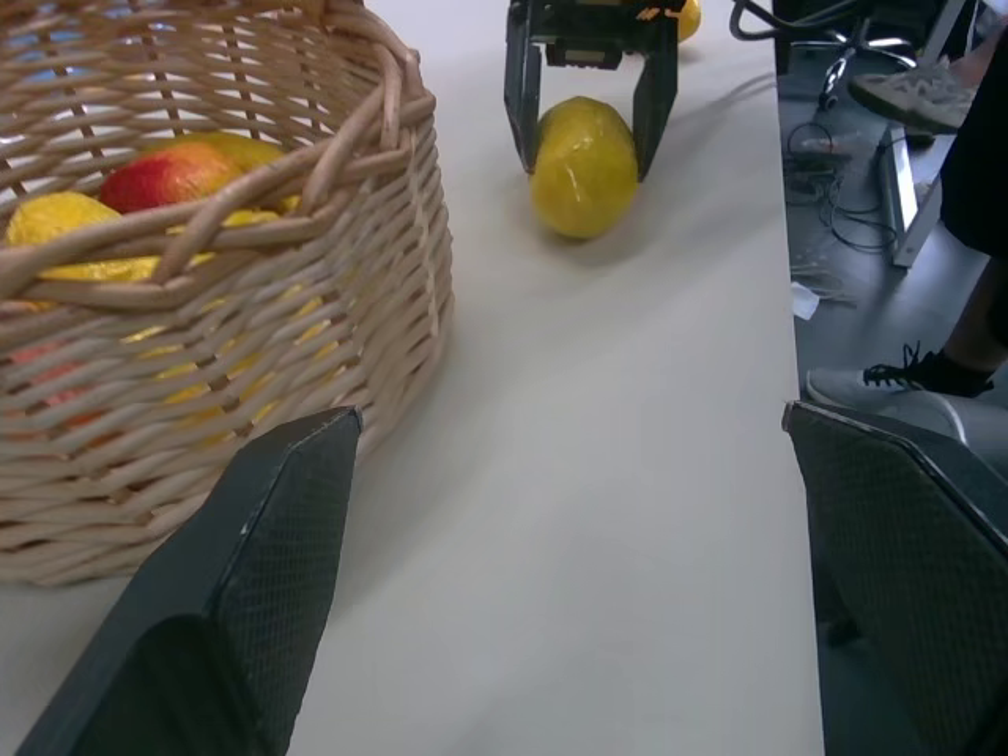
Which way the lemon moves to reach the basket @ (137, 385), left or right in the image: left.
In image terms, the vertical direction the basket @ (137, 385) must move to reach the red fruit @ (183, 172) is up.
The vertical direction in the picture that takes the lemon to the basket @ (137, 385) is down.
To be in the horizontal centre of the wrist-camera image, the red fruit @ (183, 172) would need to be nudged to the right.
